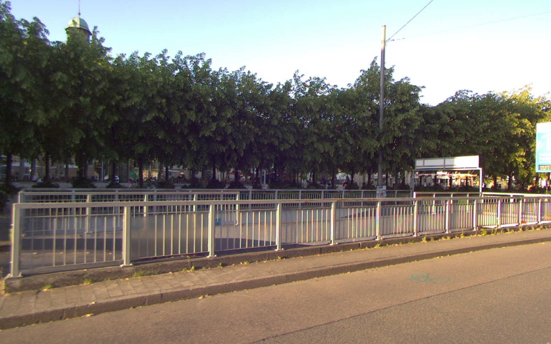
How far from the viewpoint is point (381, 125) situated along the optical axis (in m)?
21.8

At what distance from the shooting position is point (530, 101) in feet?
84.0

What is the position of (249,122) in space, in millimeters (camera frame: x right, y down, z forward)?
(-1427, -2525, 18548)

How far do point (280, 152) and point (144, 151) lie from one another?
7414mm

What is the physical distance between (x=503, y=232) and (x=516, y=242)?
1.10 meters

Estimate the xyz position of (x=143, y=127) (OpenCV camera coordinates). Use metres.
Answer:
(-6.17, -2.01, 16.07)

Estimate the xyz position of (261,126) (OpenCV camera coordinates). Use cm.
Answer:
(-77, -241, 1933)

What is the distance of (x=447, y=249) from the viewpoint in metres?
7.97

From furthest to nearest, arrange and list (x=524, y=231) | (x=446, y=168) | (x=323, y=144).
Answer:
(x=446, y=168), (x=323, y=144), (x=524, y=231)

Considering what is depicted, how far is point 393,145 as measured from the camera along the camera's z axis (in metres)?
21.9

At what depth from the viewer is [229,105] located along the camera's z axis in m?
18.0

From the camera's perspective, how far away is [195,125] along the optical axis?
679 inches

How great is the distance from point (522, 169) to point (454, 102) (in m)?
6.62

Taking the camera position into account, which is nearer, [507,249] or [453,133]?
[507,249]

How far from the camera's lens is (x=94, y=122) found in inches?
584

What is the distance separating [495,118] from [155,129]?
21618 millimetres

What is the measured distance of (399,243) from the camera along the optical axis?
8.06 meters

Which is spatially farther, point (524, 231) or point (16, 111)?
point (16, 111)

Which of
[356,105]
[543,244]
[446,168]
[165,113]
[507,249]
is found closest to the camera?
[507,249]

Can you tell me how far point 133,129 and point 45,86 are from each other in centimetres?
436

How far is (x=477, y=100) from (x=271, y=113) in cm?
1487

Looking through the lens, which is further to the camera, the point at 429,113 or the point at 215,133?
the point at 429,113

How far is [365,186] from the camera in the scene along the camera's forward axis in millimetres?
23487
